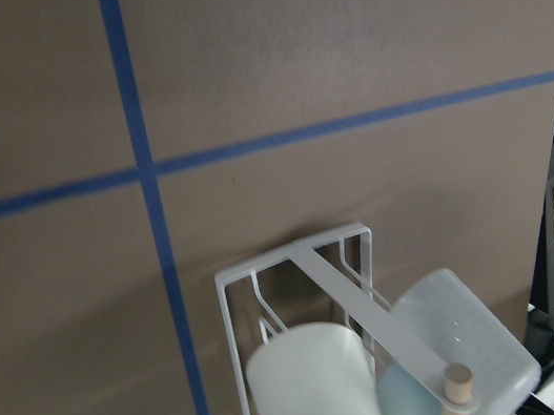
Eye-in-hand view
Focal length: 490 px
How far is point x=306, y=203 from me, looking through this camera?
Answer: 37.3 centimetres.
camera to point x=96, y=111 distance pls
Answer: 28.0 centimetres.
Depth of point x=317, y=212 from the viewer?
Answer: 38.1 centimetres.
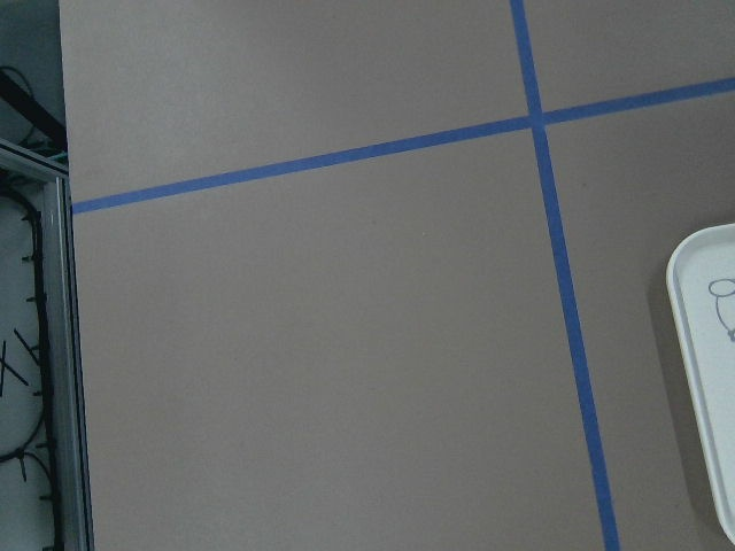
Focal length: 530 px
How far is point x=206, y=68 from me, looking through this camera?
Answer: 46.5 centimetres.
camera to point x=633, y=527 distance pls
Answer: 36.3 centimetres.
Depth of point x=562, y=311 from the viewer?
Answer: 38.9 centimetres.
